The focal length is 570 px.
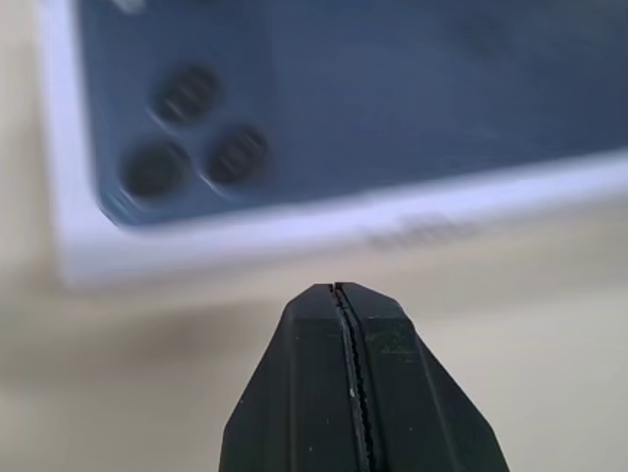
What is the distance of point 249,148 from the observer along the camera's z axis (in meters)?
0.13

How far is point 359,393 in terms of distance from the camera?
0.07 m

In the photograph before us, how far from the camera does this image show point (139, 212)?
123 millimetres

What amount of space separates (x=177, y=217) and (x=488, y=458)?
0.270 ft

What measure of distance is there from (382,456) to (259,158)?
0.08 metres

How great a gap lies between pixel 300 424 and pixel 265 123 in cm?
8.0

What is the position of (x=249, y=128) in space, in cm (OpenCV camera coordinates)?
(-1.4, -2.4, 12.7)

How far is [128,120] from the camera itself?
0.411 ft

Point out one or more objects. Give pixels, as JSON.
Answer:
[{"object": "lid", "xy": [381, 77]}]

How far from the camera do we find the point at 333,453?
0.195ft

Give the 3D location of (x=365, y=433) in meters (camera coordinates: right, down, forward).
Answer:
(0.006, 0.022, 0.063)

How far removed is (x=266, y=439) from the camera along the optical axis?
0.06 meters

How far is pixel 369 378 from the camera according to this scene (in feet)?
0.22

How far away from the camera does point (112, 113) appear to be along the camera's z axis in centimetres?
12.5

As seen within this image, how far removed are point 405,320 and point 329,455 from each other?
0.083 ft
